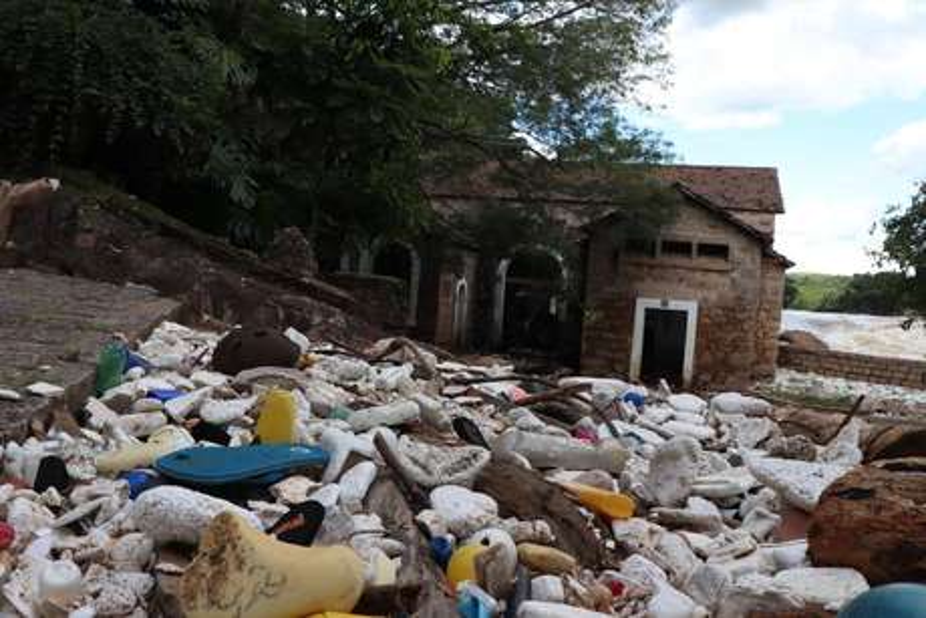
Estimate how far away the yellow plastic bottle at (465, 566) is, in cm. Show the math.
Endpoints: (471, 542), (471, 583)
True size ~ 8.9 cm
Apparent size = 583 - 542 = 41 px
Focal length ~ 960 px
Depth = focal length * true size / apparent size = 960 * 8.9 / 41 = 208.4 cm
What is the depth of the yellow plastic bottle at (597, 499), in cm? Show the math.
Endpoints: (558, 484), (635, 501)
True size ~ 22.1 cm
Apparent size = sqrt((635 - 558)**2 + (501 - 484)**2) = 79 px
Depth = focal length * true size / apparent size = 960 * 22.1 / 79 = 268.6 cm
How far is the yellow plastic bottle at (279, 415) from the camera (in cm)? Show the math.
Endpoints: (276, 387), (276, 443)
True size ~ 16.1 cm
Apparent size = 443 - 387 = 56 px
Depth = focal length * true size / apparent size = 960 * 16.1 / 56 = 276.0 cm
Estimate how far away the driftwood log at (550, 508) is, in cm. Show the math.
Endpoints: (479, 473), (607, 558)
True size ~ 40.2 cm
Apparent size = sqrt((607 - 479)**2 + (558 - 473)**2) = 154 px
Depth = focal length * true size / apparent size = 960 * 40.2 / 154 = 250.6 cm
